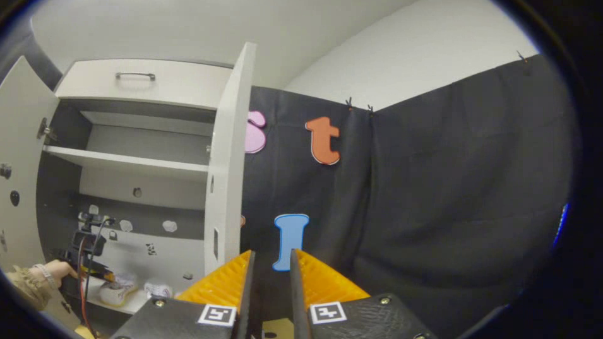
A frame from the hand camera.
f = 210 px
The Euclidean distance from the point at x=273, y=289 to the shoe cabinet at x=131, y=162 measures 78.5 cm.
Measured from the camera, the farther of the shoe cabinet at x=131, y=162 and the point at x=230, y=242 is the shoe cabinet at x=131, y=162.
The straight-line distance between the point at x=400, y=266 and the handle at x=136, y=75 is 125.3 cm.
Of the point at x=177, y=107 and the point at x=400, y=266, the camera is farther from the point at x=400, y=266.
Measured from the camera, the farther of the point at x=189, y=309 and the handle at x=136, y=75 is the handle at x=136, y=75.
